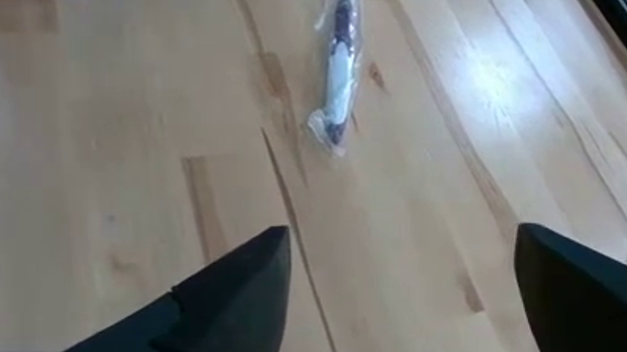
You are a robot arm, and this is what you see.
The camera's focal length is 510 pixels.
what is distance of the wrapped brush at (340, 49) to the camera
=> 12.2 in.
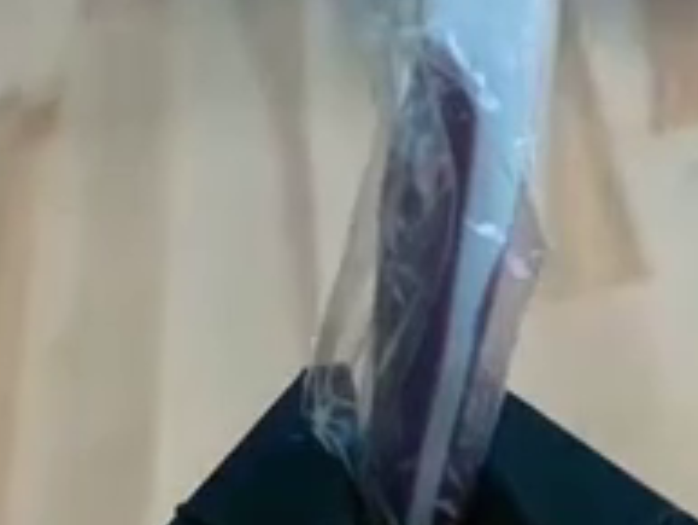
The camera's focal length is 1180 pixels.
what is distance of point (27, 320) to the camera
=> 13.8 in.
